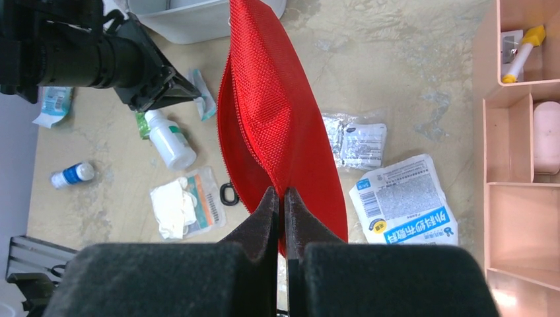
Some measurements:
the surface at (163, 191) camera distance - 456 mm
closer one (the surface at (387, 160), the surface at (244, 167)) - the surface at (244, 167)
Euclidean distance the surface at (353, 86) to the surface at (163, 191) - 329 mm
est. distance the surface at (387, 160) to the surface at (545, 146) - 142 mm
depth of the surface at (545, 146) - 245 mm
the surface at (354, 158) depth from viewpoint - 346 mm
